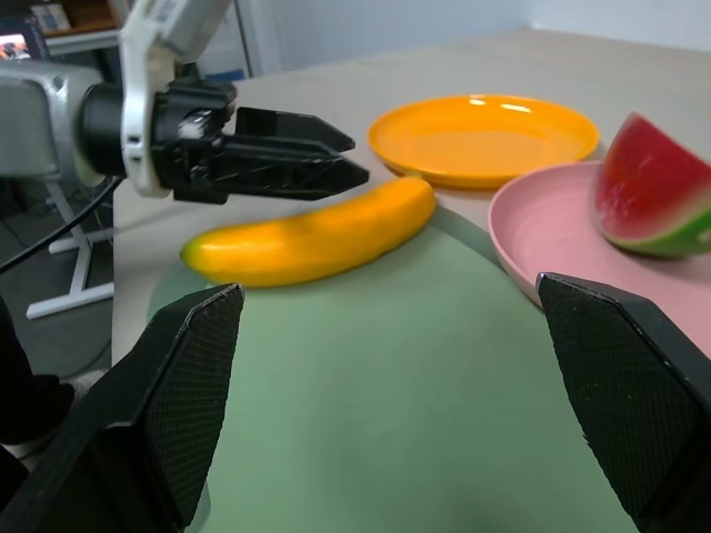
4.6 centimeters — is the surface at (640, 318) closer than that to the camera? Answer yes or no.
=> No
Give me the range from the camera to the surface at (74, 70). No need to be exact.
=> 22 centimeters
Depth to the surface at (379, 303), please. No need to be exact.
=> 24 centimeters
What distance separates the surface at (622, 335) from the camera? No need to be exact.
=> 7 centimeters
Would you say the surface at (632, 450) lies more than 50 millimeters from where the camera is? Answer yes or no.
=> Yes
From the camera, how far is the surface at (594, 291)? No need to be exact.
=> 8 centimeters
